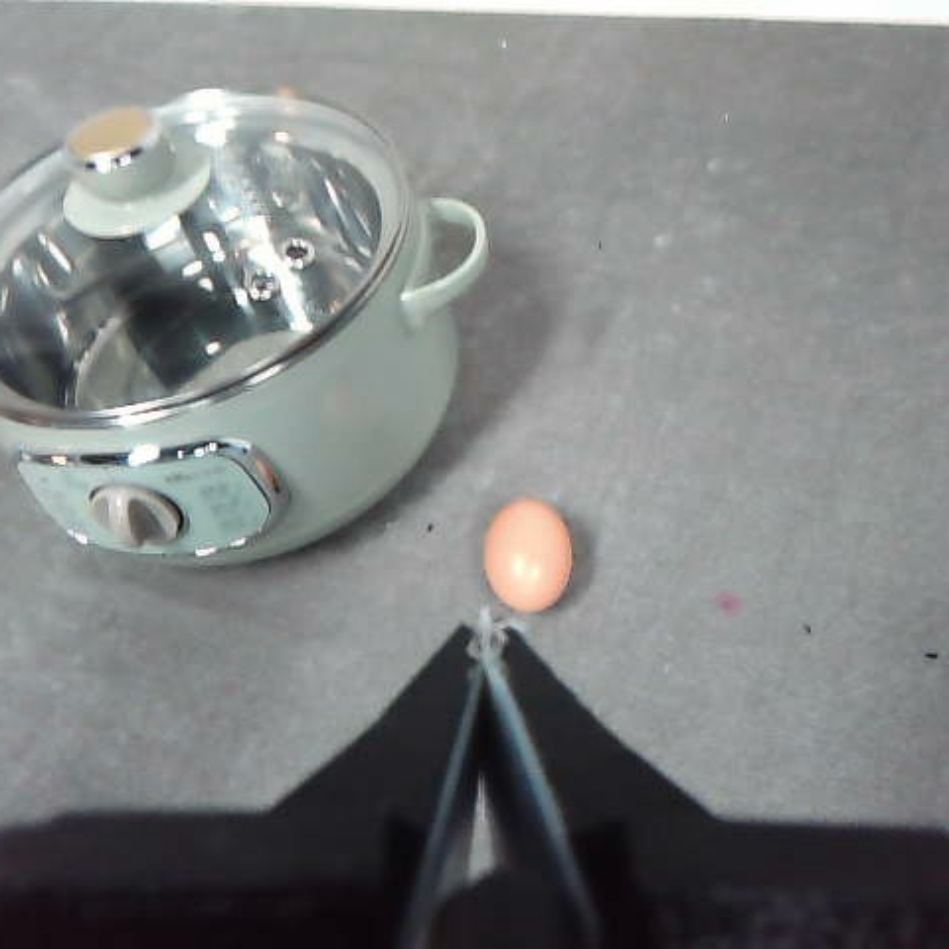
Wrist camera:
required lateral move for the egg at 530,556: right
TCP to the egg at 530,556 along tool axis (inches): 10.1
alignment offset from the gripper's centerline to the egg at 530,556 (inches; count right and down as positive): 0.7, 4.5
